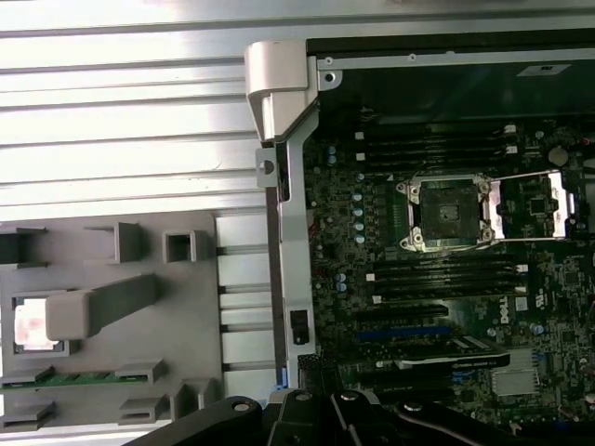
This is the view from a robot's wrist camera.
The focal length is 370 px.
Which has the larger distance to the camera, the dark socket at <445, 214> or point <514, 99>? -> From the camera's viewpoint, the farther of the dark socket at <445, 214> and point <514, 99> is the dark socket at <445, 214>.
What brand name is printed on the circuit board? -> Dell
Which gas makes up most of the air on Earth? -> Nitrogen
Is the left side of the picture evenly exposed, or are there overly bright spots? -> There are overly bright spots
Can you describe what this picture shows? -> A computer motherboard in an open metal case sits on a ridged metal surface beside a grey tray holding parts, with part of a dark gripper at the bottom edge.
